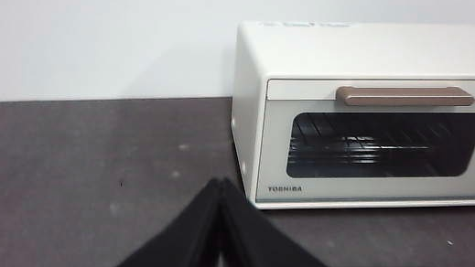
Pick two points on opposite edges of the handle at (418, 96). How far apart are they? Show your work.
Physical size ≈ 13.4 cm
Edge pixels: (336, 96), (471, 96)
Size in pixels = 471 - 336 = 135 px
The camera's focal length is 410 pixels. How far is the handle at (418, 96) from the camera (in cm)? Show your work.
Depth = focal length · physical size / size in pixels = 410 · 13.4 / 135 = 40.7 cm
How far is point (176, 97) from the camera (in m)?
0.835
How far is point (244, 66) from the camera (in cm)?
53.3
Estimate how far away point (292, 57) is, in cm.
47.1
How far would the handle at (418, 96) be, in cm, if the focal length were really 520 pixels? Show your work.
Depth = focal length · physical size / size in pixels = 520 · 13.4 / 135 = 51.6 cm
